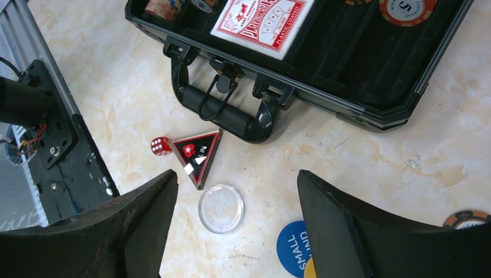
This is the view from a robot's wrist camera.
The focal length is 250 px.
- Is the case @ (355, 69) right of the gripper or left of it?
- Right, judging by the image.
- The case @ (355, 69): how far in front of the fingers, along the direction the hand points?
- About 10.8cm.
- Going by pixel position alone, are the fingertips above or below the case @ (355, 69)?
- In the picture, the fingertips are below the case @ (355, 69).
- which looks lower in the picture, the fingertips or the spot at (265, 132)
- In the picture, the fingertips appear lower than the spot at (265, 132).
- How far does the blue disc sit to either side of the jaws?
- About 4.5cm to the right, I think.
